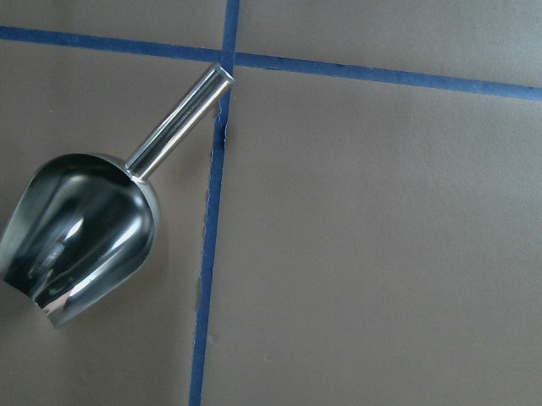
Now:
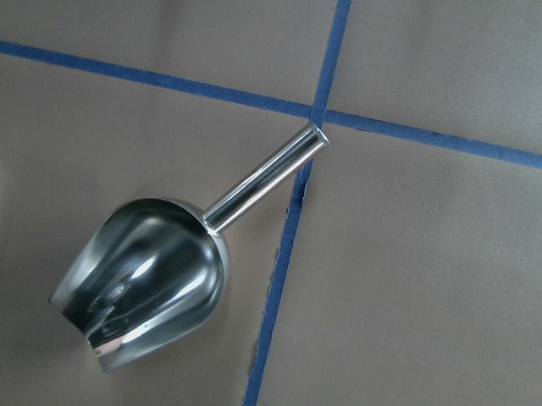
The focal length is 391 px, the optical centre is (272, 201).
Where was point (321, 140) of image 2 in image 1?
[225, 79]
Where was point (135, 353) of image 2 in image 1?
[82, 305]
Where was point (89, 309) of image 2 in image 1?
[31, 274]
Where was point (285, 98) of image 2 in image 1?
[194, 45]
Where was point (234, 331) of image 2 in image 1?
[177, 273]
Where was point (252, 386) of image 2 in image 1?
[201, 320]
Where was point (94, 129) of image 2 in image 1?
[6, 97]
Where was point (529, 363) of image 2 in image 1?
[441, 262]
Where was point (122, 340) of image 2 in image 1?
[68, 295]
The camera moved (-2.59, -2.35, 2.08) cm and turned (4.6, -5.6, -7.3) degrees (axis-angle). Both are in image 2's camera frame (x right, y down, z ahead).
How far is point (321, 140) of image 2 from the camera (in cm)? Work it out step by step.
Match in image 1: (225, 79)
Lens distortion: small
With the camera's turn undone = (225, 79) rotated by (-4.6, 5.6, 7.3) degrees = (277, 111)
Parallax in x = 277 - 321 = -44 px
Pixels from centre = 277 - 272 = 5 px
Depth = (focal length * move right - pixels from centre * move ahead) / parallax = (391 * (-2.59) - 5 * 2.08) / (-44) = (-1012.69 - 10.4) / (-44) = -1023.09 / (-44) = 23.3 cm
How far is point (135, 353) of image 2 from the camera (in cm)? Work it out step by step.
Match in image 1: (82, 305)
Lens distortion: small
With the camera's turn undone = (82, 305) rotated by (-4.6, 5.6, 7.3) degrees = (110, 312)
Parallax in y = 312 - 353 = -41 px
Pixels from centre = 312 - 201 = 111 px
Depth = (focal length * move down - pixels from centre * move ahead) / parallax = (391 * (-2.35) - 111 * 2.08) / (-41) = (-918.85 - 230.88) / (-41) = -1149.73 / (-41) = 28.0 cm
